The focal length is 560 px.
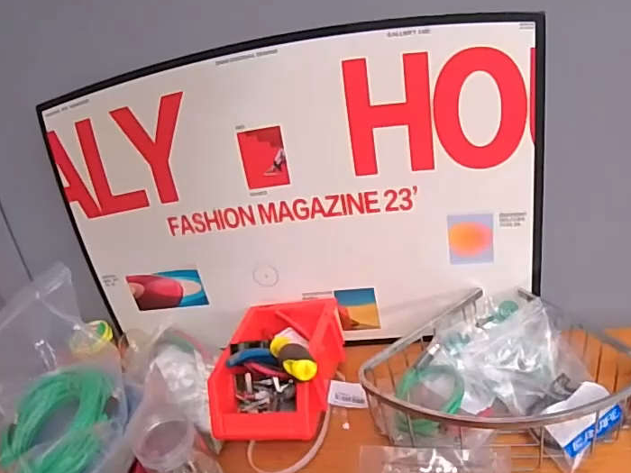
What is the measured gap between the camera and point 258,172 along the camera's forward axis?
632 mm

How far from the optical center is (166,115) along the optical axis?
0.618 metres

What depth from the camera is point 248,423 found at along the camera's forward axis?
579mm

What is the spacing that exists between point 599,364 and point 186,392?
0.486 meters

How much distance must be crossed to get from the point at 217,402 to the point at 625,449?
1.464 ft

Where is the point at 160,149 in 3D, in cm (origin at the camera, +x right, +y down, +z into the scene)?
(-18.9, -10.6, 64.0)

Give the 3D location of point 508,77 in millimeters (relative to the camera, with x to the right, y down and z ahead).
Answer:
(181, -166, 518)

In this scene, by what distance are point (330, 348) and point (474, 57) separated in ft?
1.175

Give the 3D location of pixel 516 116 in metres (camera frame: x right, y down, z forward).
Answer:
(0.198, -0.129, 0.535)

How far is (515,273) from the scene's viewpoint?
622mm

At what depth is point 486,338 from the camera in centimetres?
57.0

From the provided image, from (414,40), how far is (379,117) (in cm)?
8.9

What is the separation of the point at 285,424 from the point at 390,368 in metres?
0.133

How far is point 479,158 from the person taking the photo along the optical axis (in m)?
0.564

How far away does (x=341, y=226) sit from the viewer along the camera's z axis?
2.109 ft

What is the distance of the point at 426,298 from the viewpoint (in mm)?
664

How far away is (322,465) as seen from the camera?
21.96 inches

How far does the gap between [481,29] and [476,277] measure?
29.1cm
